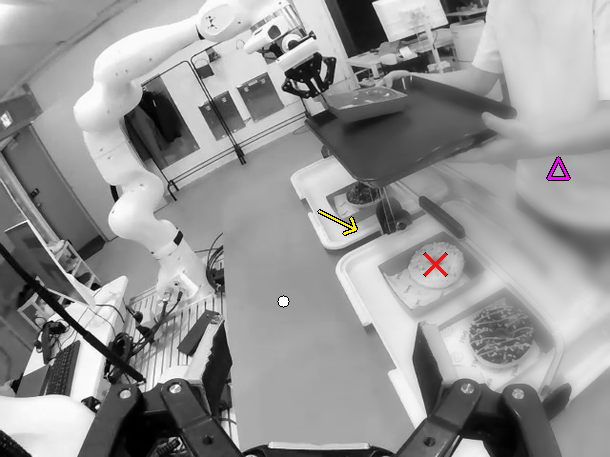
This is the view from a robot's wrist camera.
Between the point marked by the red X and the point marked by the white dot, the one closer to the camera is the point marked by the red X.
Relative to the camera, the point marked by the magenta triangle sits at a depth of 0.522 m.
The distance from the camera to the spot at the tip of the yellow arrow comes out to 0.753 m.
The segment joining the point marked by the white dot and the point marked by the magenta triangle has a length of 0.604 m.
